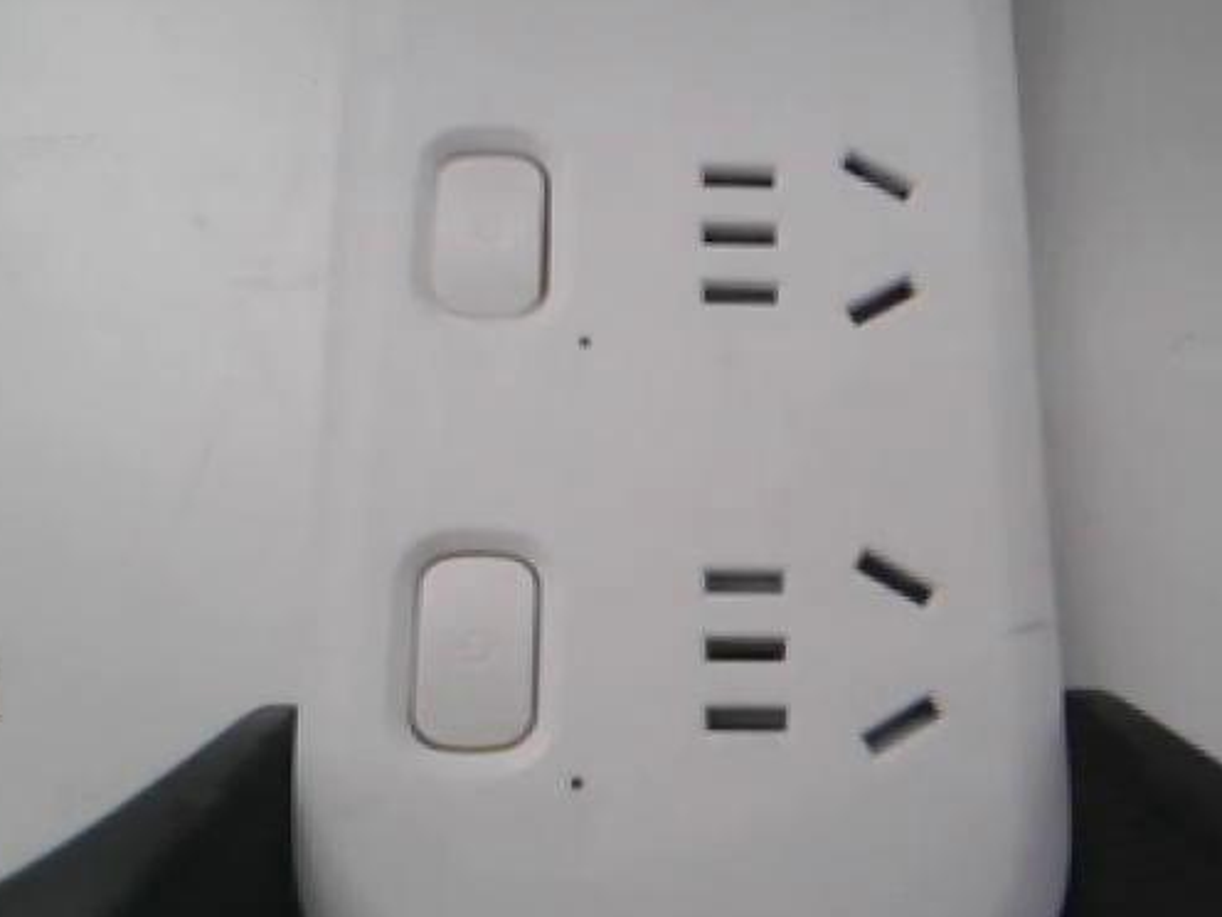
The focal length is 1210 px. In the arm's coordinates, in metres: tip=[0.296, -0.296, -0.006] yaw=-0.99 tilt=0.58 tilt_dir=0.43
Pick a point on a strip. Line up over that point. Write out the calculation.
Strip: pixel (673, 891)
Going straight down, the gripper lands at: (685, 835)
Gap right in the picture ≈ -0.002 m
Gap up in the picture ≈ -0.003 m
Picture right, in the arm's axes = (cos(yaw), sin(yaw)) = (cos(-0.99), sin(-0.99)) = (0.549, -0.836)
Picture up, in the arm's axes = (-sin(yaw), cos(yaw)) = (0.836, 0.549)
Move = gap right * picture right + gap up * picture up = -0.002 * (0.549, -0.836) + (-0.003) * (0.836, 0.549) = (-0.004, 0.000) m
Goal = tip + move = (0.296, -0.296) + (-0.004, 0.000) = (0.292, -0.296) m
Distance to move = sqrt((-0.004)^2 + 0.000^2) = 0.004 m
Already lined up (within 0.02 m)? 0.004 < 0.02, so yes
